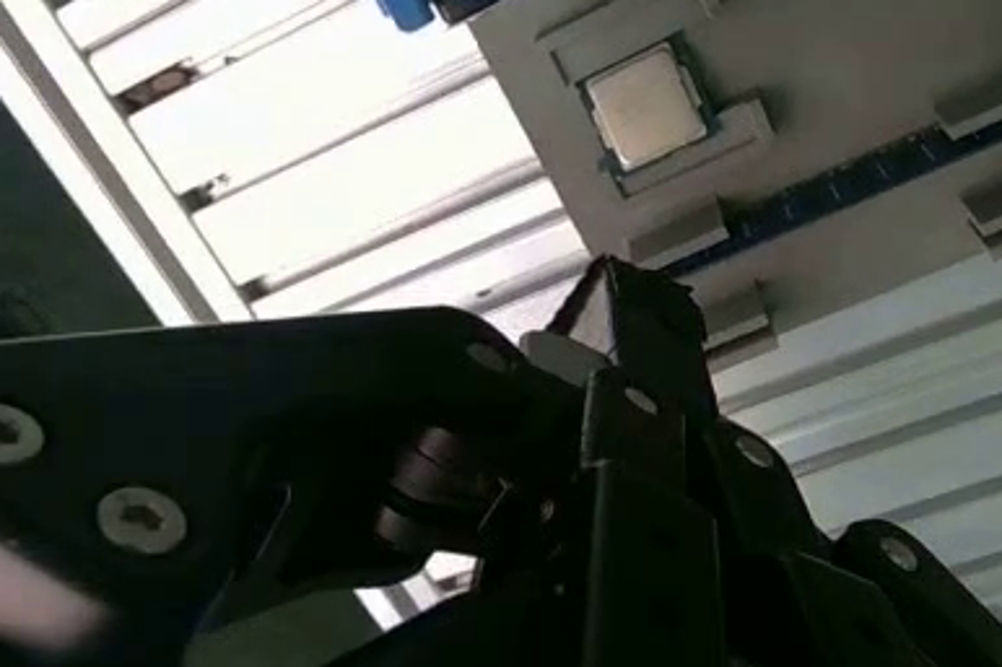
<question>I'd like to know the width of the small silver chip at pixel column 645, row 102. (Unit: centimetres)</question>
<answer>3.2 centimetres</answer>
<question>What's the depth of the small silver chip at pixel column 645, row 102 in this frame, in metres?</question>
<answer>0.335 metres</answer>
